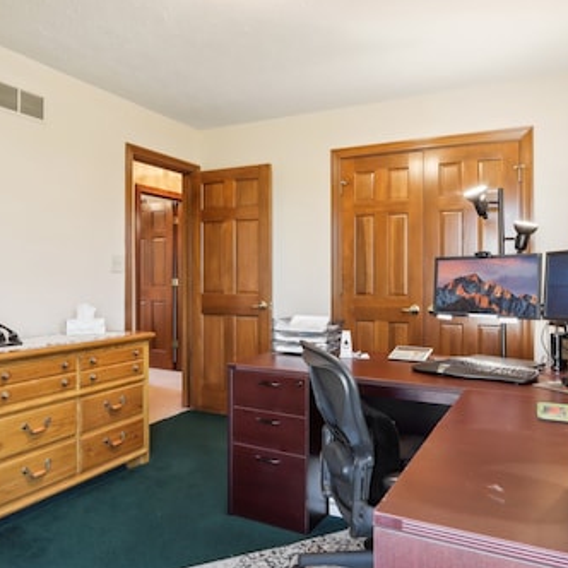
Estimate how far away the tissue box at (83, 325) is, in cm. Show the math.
Opposite edges: (65, 327), (106, 326)
True size ≈ 26.4 cm
Size in the image = √((106 − 65)² + (327 − 326)²) = 41 px
Focal length ≈ 500 px
Depth = focal length × true size / size in the image = 500 × 26.4 / 41 = 322.0 cm
